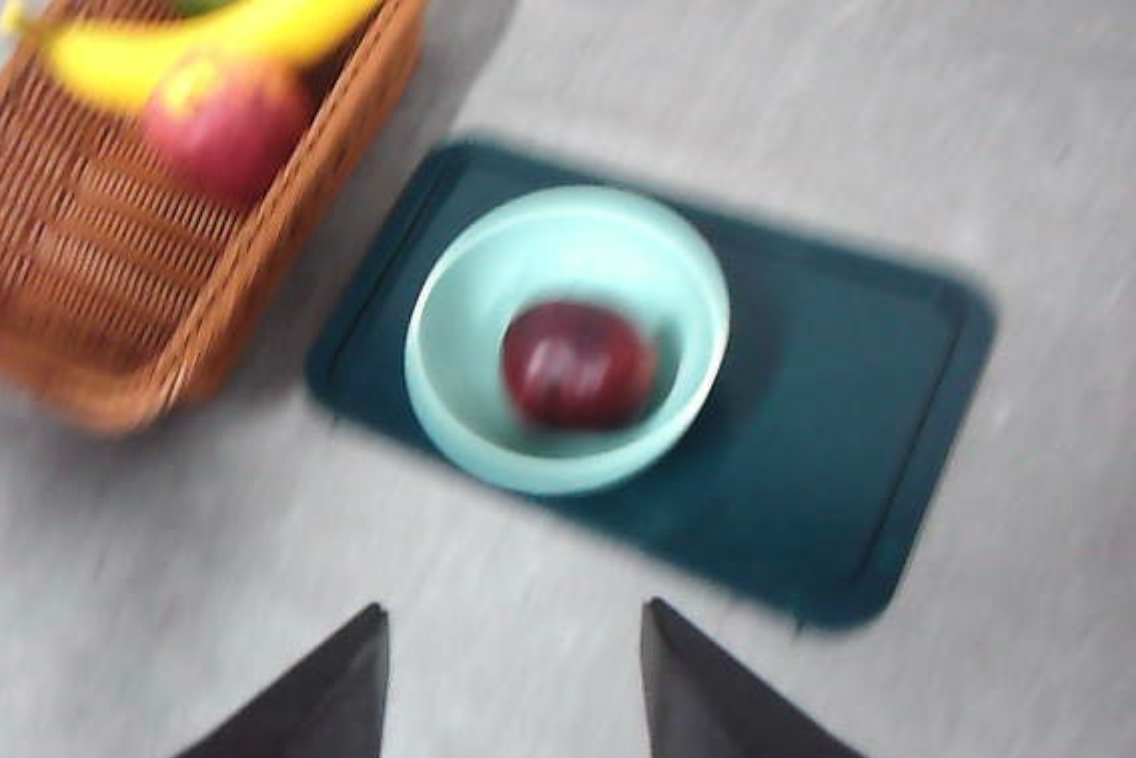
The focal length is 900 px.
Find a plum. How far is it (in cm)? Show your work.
Location: (576, 365)
Edges: (500, 359), (654, 375)
Size in the image = √((654 - 500)² + (375 - 359)²) = 155 px
True size ≈ 5.9 cm
Depth = focal length × true size / size in the image = 900 × 5.9 / 155 = 34.3 cm
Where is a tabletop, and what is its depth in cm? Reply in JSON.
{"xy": [95, 598], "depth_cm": 40.2}
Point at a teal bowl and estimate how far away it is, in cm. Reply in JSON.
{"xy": [455, 388], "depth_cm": 36.1}
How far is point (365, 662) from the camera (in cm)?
10.4
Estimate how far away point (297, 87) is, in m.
0.418
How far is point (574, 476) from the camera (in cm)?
32.3
